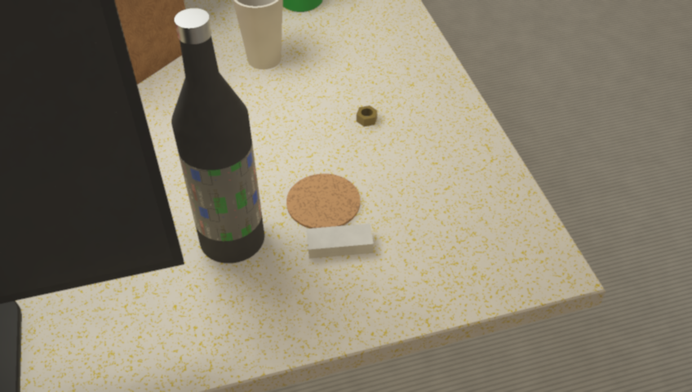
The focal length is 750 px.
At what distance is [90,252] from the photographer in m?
0.677

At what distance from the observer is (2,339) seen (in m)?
0.778

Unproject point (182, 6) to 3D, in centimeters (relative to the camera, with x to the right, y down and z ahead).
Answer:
(-23.4, -27.1, 107.6)

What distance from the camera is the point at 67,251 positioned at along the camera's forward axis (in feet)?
2.191

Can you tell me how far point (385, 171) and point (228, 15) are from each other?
0.421 meters

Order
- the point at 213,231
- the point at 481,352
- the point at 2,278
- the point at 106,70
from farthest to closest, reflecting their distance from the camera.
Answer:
the point at 481,352 > the point at 213,231 > the point at 2,278 > the point at 106,70

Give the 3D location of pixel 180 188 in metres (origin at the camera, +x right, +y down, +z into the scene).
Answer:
(-0.205, -0.010, 0.937)

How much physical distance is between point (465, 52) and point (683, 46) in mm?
750

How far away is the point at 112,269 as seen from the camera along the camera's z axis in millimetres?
701

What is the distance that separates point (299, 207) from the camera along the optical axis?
908 millimetres

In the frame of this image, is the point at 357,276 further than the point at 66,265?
Yes

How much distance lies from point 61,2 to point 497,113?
1.973 meters

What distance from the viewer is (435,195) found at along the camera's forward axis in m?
0.925

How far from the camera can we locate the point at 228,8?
3.954ft

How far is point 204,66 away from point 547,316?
17.99 inches

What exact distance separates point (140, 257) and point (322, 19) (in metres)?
0.608

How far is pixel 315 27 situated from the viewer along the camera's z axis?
3.833 feet

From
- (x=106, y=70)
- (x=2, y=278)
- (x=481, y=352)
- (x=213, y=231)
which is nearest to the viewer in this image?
(x=106, y=70)

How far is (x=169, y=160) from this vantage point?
970 millimetres

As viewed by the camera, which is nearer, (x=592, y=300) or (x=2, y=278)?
(x=2, y=278)

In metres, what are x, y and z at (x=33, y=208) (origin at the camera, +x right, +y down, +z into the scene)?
(-0.258, 0.010, 0.622)

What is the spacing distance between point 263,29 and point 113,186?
47.4cm

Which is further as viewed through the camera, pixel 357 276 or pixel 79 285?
pixel 357 276
